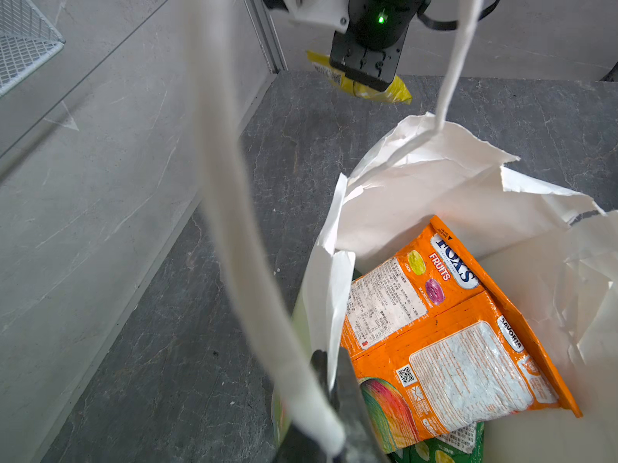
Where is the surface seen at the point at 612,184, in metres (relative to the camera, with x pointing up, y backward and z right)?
(0.063, -0.333, 0.438)

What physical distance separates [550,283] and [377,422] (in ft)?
0.512

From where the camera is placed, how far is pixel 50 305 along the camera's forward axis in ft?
1.266

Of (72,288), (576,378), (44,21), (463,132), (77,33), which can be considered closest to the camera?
(463,132)

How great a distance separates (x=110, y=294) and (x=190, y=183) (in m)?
0.219

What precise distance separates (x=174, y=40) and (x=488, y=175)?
53.1cm

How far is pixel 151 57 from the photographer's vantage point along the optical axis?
42.7 cm

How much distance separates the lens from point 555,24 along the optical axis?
16.37 inches

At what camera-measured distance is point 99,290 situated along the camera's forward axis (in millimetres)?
435

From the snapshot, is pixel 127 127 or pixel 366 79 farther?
pixel 127 127

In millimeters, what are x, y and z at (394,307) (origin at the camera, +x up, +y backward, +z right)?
(-56, -202, 68)

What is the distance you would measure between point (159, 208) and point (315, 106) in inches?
14.39

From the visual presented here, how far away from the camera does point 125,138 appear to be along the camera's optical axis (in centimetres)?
42.0

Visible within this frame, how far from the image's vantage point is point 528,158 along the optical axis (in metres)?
0.382

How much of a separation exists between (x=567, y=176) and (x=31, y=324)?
769 mm

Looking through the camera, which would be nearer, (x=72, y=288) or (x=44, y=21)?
(x=44, y=21)

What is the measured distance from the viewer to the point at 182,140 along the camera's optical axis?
50.4cm

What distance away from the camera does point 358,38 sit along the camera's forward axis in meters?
0.232

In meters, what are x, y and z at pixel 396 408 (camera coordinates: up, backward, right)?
(-0.125, -0.197, 0.067)

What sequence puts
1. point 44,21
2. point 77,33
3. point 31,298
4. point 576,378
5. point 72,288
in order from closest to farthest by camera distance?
1. point 576,378
2. point 44,21
3. point 77,33
4. point 31,298
5. point 72,288

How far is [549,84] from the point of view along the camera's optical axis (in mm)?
433

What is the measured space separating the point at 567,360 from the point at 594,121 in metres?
0.454

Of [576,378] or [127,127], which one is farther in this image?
[127,127]
